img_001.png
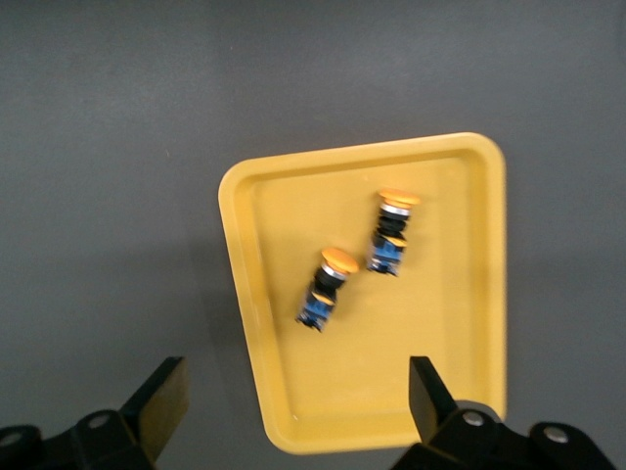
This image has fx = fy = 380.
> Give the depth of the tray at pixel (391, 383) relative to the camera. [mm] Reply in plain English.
About 435 mm from the camera.
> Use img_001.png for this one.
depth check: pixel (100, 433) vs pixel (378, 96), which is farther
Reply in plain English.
Pixel (378, 96) sits farther back.
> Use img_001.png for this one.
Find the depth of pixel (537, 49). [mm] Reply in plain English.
Approximately 341 mm.
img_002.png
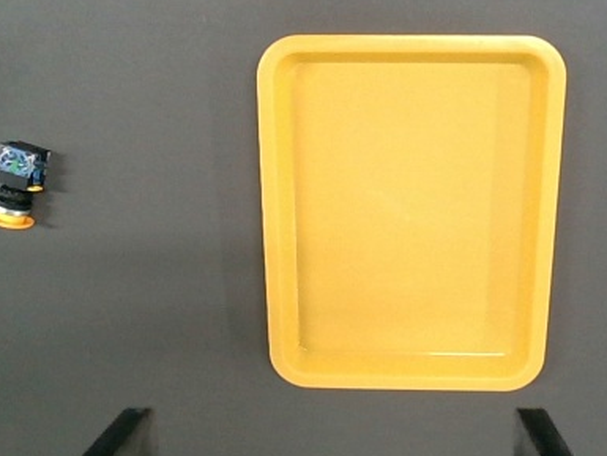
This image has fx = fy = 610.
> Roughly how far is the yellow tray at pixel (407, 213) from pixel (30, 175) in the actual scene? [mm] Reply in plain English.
352 mm or so.
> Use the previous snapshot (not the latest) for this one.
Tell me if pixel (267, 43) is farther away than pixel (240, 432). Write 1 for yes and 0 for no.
0
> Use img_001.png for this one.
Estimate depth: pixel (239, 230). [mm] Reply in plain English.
Around 364 mm.
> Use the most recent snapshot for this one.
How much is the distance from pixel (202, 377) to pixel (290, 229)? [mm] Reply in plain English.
It comes to 193 mm.
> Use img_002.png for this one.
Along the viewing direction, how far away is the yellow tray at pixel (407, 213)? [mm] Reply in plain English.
Roughly 573 mm.
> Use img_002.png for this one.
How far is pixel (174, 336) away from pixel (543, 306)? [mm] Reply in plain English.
I'd say 369 mm.
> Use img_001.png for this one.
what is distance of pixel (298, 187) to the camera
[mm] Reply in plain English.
380 mm.
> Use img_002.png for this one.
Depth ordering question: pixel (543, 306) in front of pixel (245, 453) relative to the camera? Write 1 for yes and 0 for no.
1
